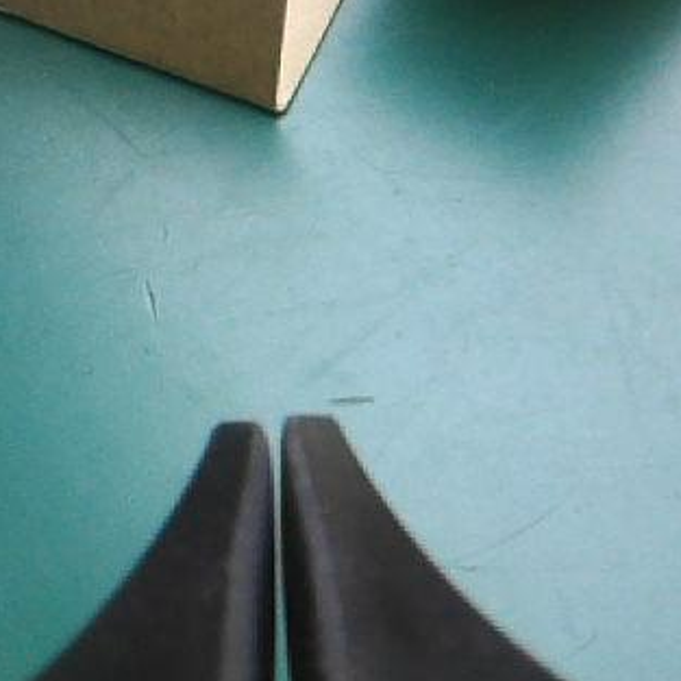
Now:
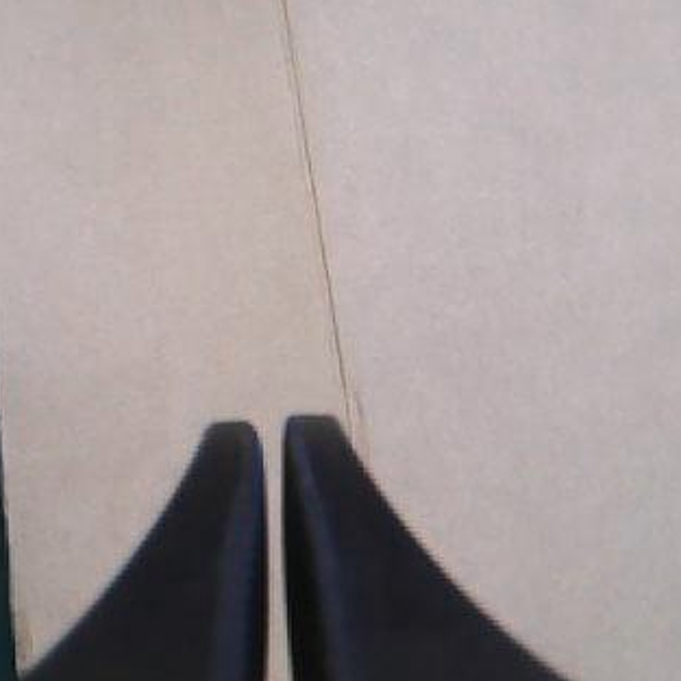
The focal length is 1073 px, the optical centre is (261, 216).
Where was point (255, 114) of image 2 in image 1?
out of view
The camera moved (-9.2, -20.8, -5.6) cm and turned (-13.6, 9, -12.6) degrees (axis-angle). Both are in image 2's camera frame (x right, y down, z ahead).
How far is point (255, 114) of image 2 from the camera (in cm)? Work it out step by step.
Match in image 1: out of view, so can't triangulate
Depth by eye: about 32.6 cm
